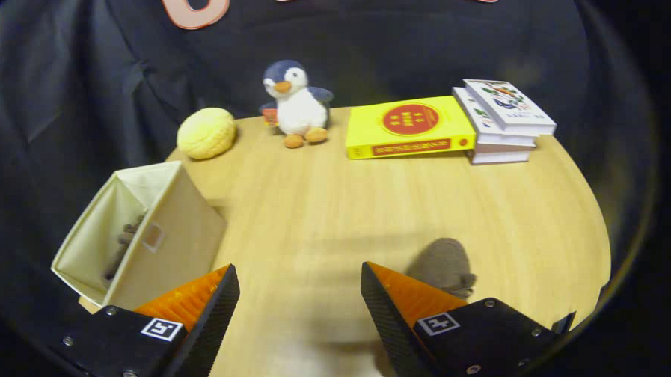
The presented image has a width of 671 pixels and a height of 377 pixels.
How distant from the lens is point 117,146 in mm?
676

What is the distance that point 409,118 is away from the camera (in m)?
0.494

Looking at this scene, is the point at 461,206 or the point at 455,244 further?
the point at 461,206

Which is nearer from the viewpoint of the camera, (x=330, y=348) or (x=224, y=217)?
(x=330, y=348)

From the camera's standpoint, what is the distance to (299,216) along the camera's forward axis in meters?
0.421

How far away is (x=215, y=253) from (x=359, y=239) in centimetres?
24.4

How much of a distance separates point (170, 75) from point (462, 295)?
1.119 metres

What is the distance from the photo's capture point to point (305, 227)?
1.319 ft

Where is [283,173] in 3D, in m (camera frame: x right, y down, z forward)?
(-0.111, -0.037, 0.511)

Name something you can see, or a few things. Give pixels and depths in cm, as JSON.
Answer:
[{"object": "counter", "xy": [336, 227], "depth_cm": 39.4}, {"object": "open storage box", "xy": [141, 241], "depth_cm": 21.1}, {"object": "grey shoe", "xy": [446, 266], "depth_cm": 26.2}]

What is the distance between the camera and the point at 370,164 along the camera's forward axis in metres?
0.488

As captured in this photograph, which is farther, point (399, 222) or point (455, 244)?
point (399, 222)

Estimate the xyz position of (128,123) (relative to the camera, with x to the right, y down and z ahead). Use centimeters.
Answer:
(-78.8, -27.7, 66.2)

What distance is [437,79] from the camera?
1.937 feet

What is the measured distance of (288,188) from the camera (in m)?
0.475

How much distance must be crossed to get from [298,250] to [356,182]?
0.582ft

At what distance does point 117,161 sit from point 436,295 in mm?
1102

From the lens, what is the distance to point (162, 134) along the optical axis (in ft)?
2.683
